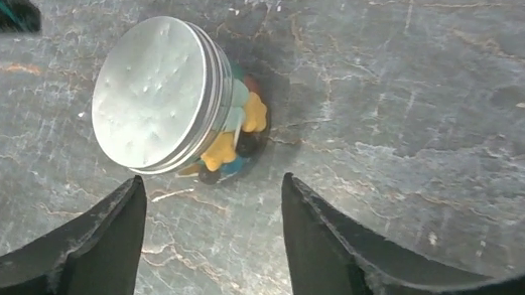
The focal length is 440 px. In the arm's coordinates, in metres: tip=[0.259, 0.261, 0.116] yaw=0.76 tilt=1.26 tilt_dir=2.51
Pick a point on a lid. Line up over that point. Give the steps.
Lid: pixel (152, 88)
Spot straight below the gripper: (310, 223)
Error right in the image ≈ -0.058 m
Error up in the image ≈ 0.066 m
Image right, in the arm's axes = (cos(yaw), sin(yaw)) = (cos(0.76), sin(0.76)) = (0.725, 0.689)
Image up, in the arm's axes = (-sin(yaw), cos(yaw)) = (-0.689, 0.725)
Move = error right · image right + error up · image up = -0.058 · (0.725, 0.689) + 0.066 · (-0.689, 0.725) = (-0.088, 0.008) m
New position = tip + move = (0.259, 0.261) + (-0.088, 0.008) = (0.171, 0.269) m
Distance to move = √((-0.088)² + 0.008²) = 0.088 m
Lined up to begin with (within 0.02 m)? 0.088 ≥ 0.02, so no
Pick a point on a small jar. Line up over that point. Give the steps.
Small jar: pixel (179, 108)
Spot straight below the gripper: (310, 223)
Error right in the image ≈ -0.040 m
Error up in the image ≈ 0.051 m
Image right, in the arm's axes = (cos(yaw), sin(yaw)) = (cos(0.76), sin(0.76)) = (0.725, 0.689)
Image up, in the arm's axes = (-sin(yaw), cos(yaw)) = (-0.689, 0.725)
Move = error right · image right + error up · image up = -0.040 · (0.725, 0.689) + 0.051 · (-0.689, 0.725) = (-0.064, 0.009) m
New position = tip + move = (0.259, 0.261) + (-0.064, 0.009) = (0.195, 0.270) m
Distance to move = √((-0.064)² + 0.009²) = 0.065 m
Lined up to begin with (within 0.02 m)? 0.065 ≥ 0.02, so no
